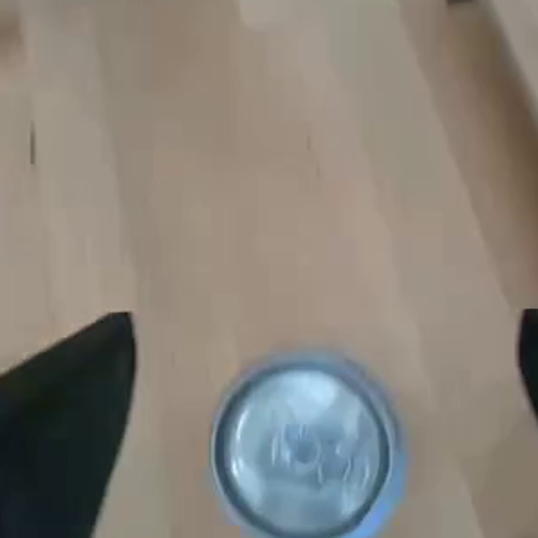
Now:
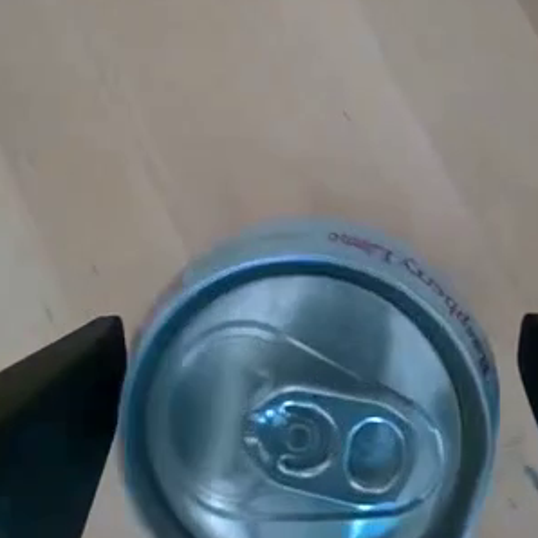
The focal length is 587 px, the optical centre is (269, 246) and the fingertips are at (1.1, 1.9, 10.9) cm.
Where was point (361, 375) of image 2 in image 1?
[336, 429]
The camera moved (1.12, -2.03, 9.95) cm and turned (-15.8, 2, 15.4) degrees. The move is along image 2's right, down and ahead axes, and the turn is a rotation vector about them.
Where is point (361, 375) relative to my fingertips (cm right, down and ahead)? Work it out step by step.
In image 1: (336, 429)
Lens distortion: small
Corrected for the turn = (336, 429) rotated by (15.8, -2, -15.4) degrees = (336, 243)
Disparity in y = 243 - 375 = -132 px
Pixels from centre = 243 - 246 = -3 px
Depth = (focal length * move down - pixels from centre * move ahead) / disparity = (587 * (-2.03) - (-3) * 9.95) / (-132) = (-1191.61 - (-29.85)) / (-132) = -1161.76 / (-132) = 8.8 cm
Right of the camera = (x - centre x) * depth / focal length = (361 - 269) * 8.8 / 587 = 1.4 cm
Down from the camera = (y - centre y) * depth / focal length = (375 - 246) * 8.8 / 587 = 1.9 cm
Offset = (right, down, depth) - fingertips = (1.4, 1.9, 8.8) - (1.1, 1.9, 10.9) = (0.3, 0.0, -2.1) cm
Would closing now pinch that exact spot? yes
